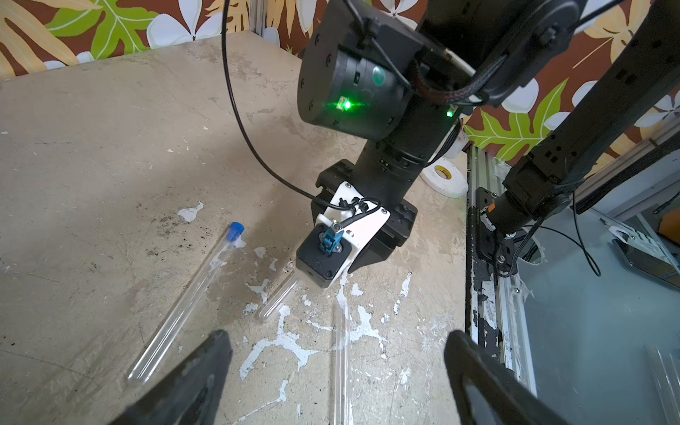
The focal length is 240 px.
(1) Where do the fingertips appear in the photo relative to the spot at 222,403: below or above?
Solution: above
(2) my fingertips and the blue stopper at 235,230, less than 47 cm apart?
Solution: yes
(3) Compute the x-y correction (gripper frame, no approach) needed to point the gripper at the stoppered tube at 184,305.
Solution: left: 15.1 cm, down: 9.6 cm
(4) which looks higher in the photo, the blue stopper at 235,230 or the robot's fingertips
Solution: the blue stopper at 235,230
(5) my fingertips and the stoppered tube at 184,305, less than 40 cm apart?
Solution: yes
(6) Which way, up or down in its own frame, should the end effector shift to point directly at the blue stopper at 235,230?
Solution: down
